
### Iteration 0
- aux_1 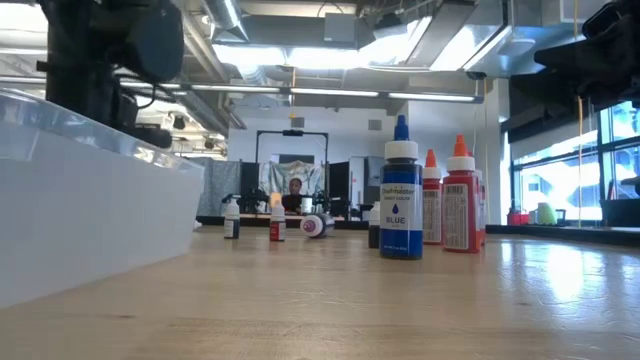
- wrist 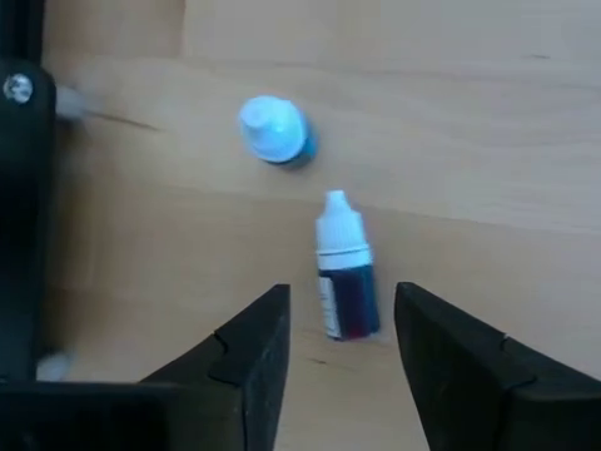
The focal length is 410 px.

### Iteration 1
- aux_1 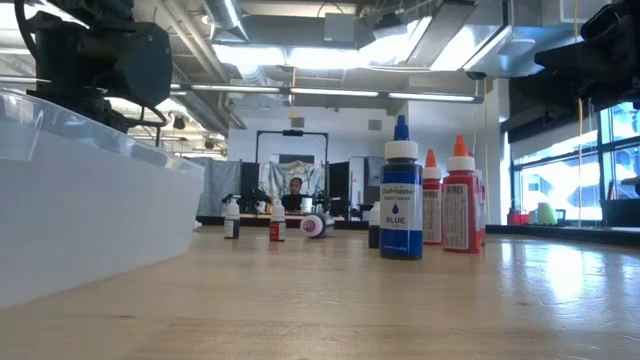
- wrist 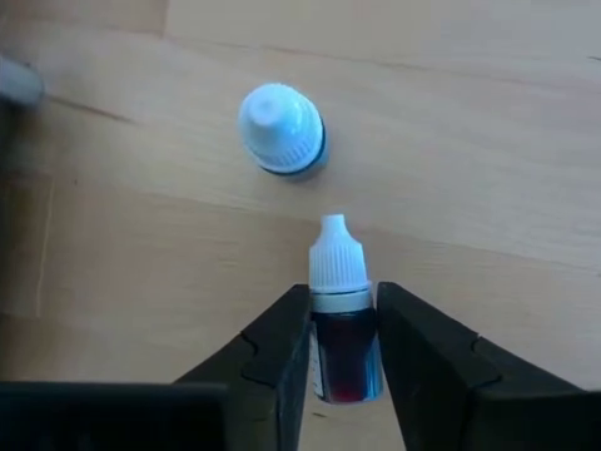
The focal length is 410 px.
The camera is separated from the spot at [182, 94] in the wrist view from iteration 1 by 11.9 centimetres.
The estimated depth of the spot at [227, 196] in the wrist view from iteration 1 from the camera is 11.9 centimetres.
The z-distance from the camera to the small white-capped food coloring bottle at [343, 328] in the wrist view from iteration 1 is 10.1 centimetres.
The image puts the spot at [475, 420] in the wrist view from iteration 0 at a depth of 6.5 centimetres.
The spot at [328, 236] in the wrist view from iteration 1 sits 10.8 centimetres from the camera.
